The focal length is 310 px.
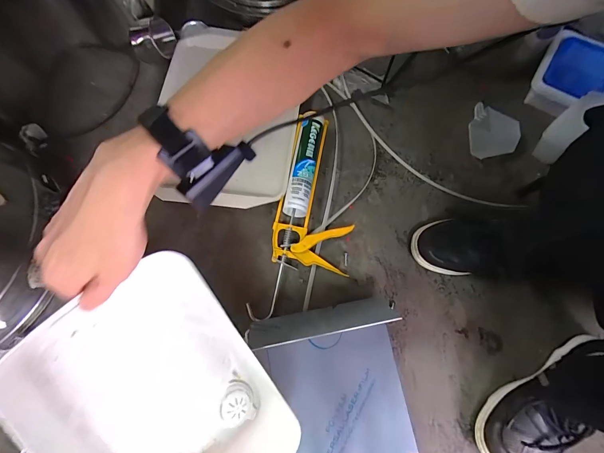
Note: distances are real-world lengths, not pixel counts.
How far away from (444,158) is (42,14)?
108.2 centimetres

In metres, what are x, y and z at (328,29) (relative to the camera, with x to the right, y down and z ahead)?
(0.023, -0.170, 0.268)

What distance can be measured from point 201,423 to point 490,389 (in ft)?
1.537

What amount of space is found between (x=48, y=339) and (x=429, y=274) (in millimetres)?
579

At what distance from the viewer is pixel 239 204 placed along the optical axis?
575mm

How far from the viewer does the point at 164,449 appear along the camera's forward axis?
1.341ft

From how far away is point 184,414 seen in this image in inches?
16.94

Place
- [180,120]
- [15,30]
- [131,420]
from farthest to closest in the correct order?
[15,30], [131,420], [180,120]

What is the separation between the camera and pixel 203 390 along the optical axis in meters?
0.449

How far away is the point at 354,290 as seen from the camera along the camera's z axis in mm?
563

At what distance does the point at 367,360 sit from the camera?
498 millimetres

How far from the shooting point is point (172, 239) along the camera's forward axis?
0.553 metres

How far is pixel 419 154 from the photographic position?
26.06 inches

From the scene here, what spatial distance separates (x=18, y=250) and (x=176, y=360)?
32.4cm

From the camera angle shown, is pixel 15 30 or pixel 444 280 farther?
pixel 15 30

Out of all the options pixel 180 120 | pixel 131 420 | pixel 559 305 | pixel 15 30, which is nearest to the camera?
pixel 180 120

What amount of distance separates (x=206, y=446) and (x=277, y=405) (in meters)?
0.132

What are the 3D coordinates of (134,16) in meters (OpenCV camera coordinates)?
(-0.376, -0.472, 0.693)

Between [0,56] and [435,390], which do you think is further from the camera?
[0,56]

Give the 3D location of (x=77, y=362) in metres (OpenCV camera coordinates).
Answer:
(-0.271, 0.165, 0.374)

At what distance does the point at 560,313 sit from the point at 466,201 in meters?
0.258

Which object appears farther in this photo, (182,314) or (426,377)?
(426,377)

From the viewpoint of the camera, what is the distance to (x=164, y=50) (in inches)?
27.43
